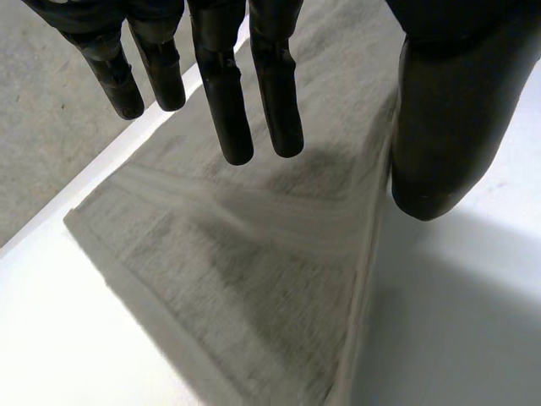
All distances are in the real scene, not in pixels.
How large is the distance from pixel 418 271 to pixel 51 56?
66.9 cm

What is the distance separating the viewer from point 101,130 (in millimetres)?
642

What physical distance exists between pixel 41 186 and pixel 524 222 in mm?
720

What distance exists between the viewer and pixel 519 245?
18.8 cm

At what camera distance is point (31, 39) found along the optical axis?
55.0 cm

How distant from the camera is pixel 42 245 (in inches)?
16.57

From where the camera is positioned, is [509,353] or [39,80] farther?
[39,80]

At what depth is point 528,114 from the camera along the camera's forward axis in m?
0.240

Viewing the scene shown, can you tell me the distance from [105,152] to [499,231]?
63.2cm

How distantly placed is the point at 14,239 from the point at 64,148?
7.30 inches

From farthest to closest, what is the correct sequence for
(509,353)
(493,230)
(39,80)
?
(39,80), (493,230), (509,353)

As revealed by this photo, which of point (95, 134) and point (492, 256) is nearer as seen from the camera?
point (492, 256)

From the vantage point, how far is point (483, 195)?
8.46 inches

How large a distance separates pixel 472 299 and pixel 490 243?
38 millimetres

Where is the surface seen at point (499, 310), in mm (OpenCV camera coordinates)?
(120, 55, 173)

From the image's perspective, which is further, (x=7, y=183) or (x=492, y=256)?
(x=7, y=183)

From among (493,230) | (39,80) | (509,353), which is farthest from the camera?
(39,80)

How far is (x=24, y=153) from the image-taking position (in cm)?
58.9

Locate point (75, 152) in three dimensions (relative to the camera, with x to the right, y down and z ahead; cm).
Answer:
(-37.5, -10.2, 63.1)

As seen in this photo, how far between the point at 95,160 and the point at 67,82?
0.473 feet

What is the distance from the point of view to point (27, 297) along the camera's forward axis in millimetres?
361

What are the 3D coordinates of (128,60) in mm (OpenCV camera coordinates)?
(-274, -280, 633)

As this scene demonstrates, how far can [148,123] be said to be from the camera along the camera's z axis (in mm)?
585
